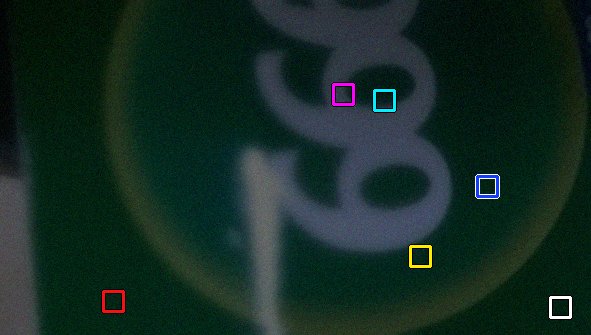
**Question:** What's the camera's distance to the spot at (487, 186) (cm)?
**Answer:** 7.6

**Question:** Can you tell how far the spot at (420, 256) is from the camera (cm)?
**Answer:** 7.6

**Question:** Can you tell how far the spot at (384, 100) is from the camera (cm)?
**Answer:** 7.9

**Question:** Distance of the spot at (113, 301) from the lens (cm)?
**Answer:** 7.9

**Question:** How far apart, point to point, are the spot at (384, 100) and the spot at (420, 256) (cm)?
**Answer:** 1.8

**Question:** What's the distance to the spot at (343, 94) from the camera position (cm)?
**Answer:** 8.0

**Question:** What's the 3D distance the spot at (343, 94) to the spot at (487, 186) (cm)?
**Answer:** 1.9

